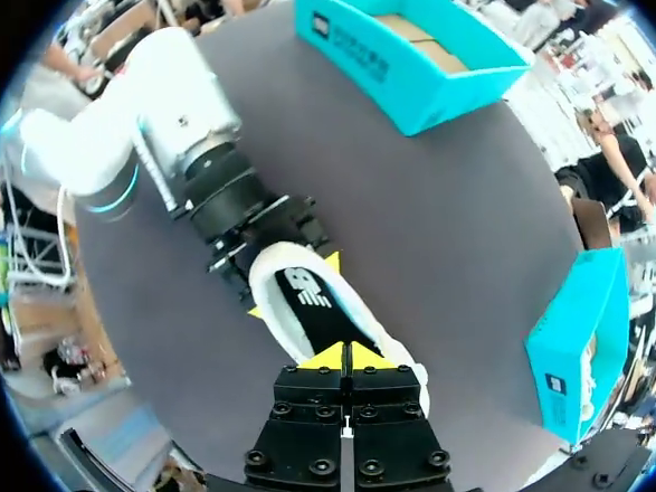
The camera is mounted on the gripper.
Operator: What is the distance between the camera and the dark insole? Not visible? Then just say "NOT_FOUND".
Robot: I'd say 25.5 centimeters.
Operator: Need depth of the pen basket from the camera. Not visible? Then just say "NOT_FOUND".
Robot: NOT_FOUND
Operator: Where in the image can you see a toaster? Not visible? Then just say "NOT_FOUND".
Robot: NOT_FOUND
